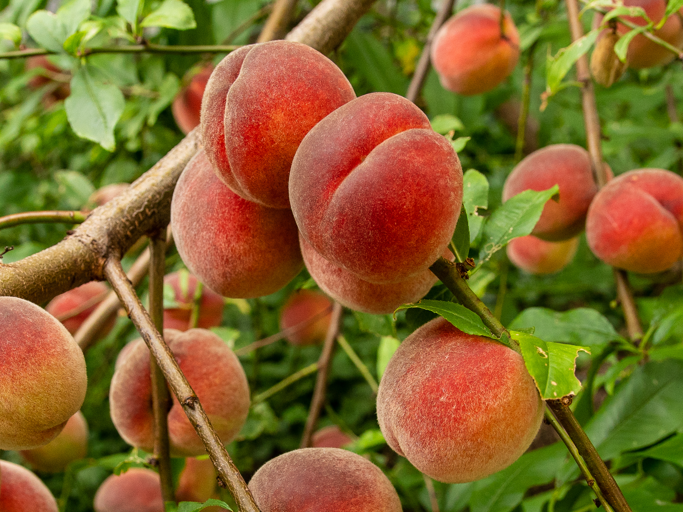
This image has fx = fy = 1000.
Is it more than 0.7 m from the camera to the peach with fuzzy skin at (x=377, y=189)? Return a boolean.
False
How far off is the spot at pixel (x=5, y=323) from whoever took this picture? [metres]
0.355
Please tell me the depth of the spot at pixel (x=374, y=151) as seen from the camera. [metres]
0.322
